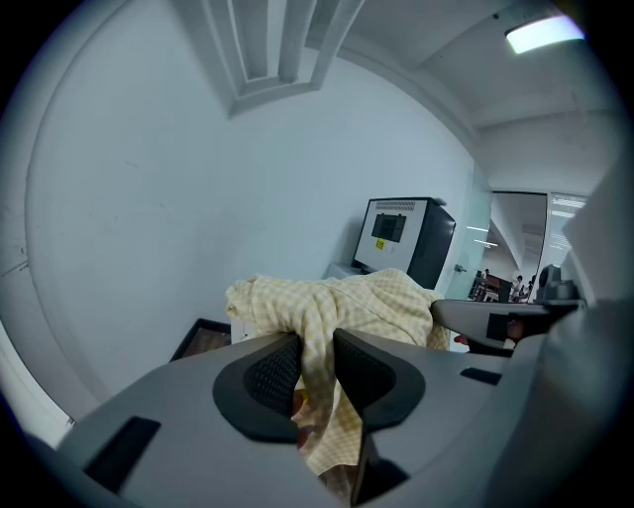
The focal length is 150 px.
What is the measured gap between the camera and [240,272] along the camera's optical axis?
95.7cm

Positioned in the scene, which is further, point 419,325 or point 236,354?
point 419,325

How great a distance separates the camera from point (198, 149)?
1.915 feet

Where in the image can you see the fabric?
(326,297)

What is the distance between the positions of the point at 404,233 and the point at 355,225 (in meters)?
0.456

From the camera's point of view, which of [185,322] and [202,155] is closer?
[202,155]

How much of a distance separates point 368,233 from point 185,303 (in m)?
1.286

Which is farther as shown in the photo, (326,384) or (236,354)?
(326,384)

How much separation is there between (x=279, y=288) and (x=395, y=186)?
4.303 ft

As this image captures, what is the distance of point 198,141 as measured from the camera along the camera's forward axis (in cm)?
55.5

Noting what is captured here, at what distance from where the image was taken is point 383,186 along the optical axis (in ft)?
3.443

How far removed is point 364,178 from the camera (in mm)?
1003

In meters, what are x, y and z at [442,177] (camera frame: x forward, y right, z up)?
(1.171, 1.291, 0.809)

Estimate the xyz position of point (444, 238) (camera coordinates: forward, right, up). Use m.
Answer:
(0.666, 0.689, 0.091)

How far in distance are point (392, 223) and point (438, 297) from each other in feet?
2.184

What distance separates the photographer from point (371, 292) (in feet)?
0.443

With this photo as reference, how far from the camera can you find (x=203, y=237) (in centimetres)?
84.5

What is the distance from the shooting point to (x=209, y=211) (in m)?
0.822
